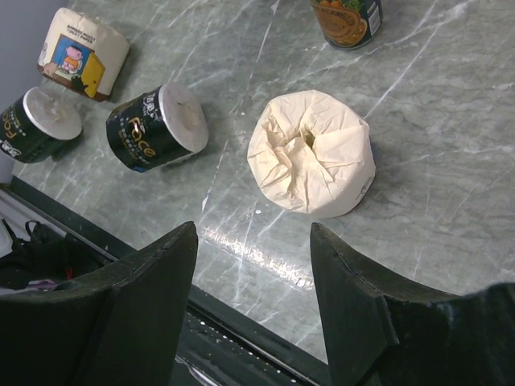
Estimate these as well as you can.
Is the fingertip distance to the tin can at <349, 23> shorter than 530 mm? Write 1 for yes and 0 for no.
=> 1
